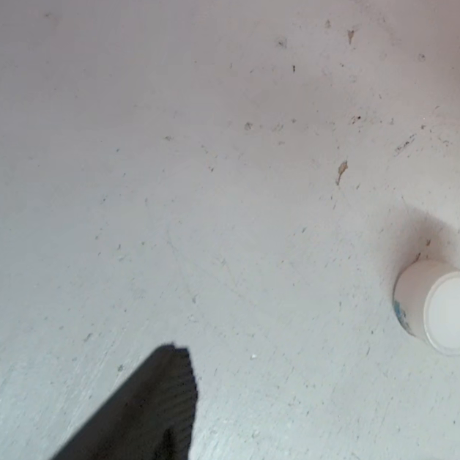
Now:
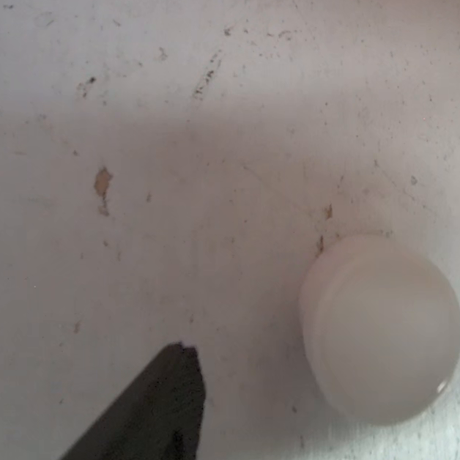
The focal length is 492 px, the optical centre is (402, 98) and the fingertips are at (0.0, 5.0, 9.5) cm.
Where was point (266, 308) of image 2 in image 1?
[382, 273]
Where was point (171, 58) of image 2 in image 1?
[394, 126]
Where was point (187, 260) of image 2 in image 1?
[360, 227]
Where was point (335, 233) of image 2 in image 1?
[426, 254]
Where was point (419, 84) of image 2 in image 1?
out of view
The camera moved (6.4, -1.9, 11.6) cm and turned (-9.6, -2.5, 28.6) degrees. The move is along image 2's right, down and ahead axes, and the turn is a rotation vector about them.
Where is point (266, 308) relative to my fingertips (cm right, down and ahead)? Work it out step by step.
Match in image 1: (382, 273)
Lens distortion: small
With the camera's turn undone = (382, 273) rotated by (9.6, 2.5, -28.6) degrees = (466, 172)
Shift in x = 466 - 266 = 200 px
Pixels from centre = 466 - 402 = 64 px
Depth = (focal length × move right - pixels from centre × move ahead) / shift = (492 × 6.4 - 64 × 11.6) / 200 = (3148.8 - 742.4) / 200 = 2406.4 / 200 = 12.0 cm
Right of the camera ≈ -3.3 cm
Down from the camera ≈ 4.8 cm
Offset = (right, down, depth) - fingertips = (-3.3, 4.8, 12.0) - (0.0, 5.0, 9.5) = (-3.3, -0.2, 2.5) cm
Between the fingers? no
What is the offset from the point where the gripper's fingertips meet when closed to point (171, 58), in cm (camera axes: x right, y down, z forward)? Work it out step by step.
Match in image 1: (394, 126)
Lens distortion: small
With the camera's turn undone = (394, 126) rotated by (9.6, 2.5, -28.6) degrees = (409, 42)
Shift in x = 409 - 171 = 238 px
Pixels from centre = 409 - 402 = 7 px
Depth = (focal length × move right - pixels from centre × move ahead) / shift = (492 × 6.4 - 7 × 11.6) / 238 = (3148.8 - 81.2) / 238 = 3067.6 / 238 = 12.9 cm
Right of the camera = (x - centre x) × depth / focal length = (171 - 402) × 12.9 / 492 = -6.1 cm
Down from the camera = (y - centre y) × depth / focal length = (58 - 98) × 12.9 / 492 = -1.0 cm
Offset = (right, down, depth) - fingertips = (-6.1, -1.0, 12.9) - (0.0, 5.0, 9.5) = (-6.1, -6.0, 3.4) cm
Between the fingers? no
